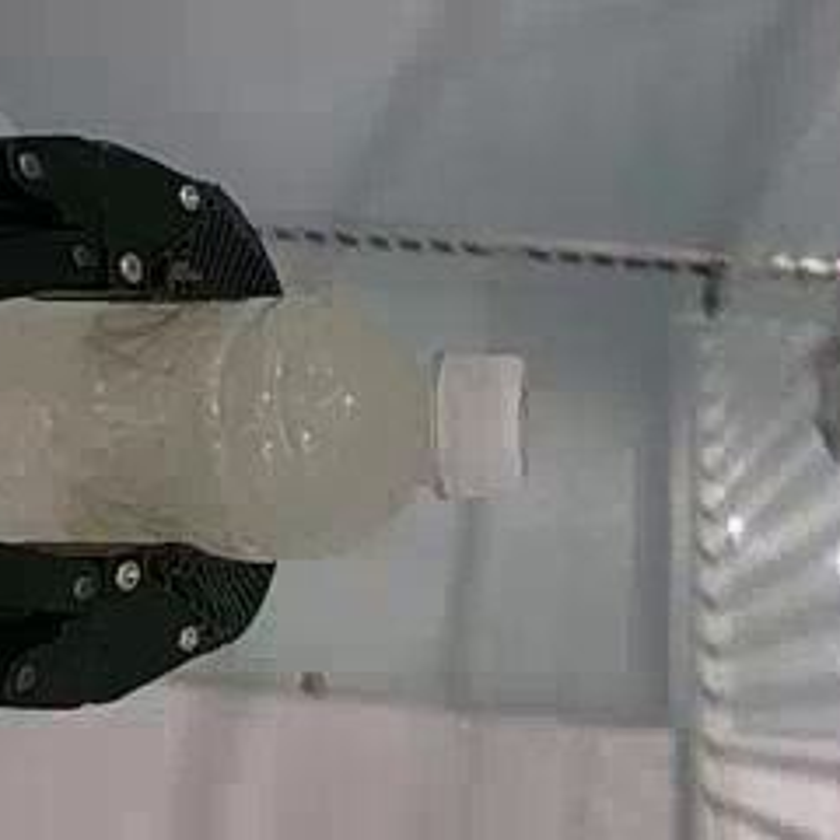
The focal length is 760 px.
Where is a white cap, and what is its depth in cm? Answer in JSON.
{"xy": [481, 379], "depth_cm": 15.5}
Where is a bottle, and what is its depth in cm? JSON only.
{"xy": [243, 428], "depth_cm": 13.6}
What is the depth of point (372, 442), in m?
0.153
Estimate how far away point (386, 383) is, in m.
0.156
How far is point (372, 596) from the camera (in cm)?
32.1
